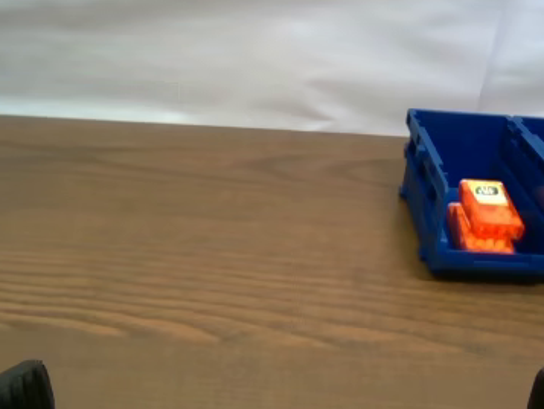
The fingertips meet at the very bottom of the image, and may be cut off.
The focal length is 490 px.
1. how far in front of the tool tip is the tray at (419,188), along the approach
About 32.0 cm.
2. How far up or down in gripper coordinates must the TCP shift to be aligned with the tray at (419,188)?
Down 9.3 cm.
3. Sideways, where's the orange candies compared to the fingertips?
Right 15.3 cm.
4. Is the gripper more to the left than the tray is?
Yes.
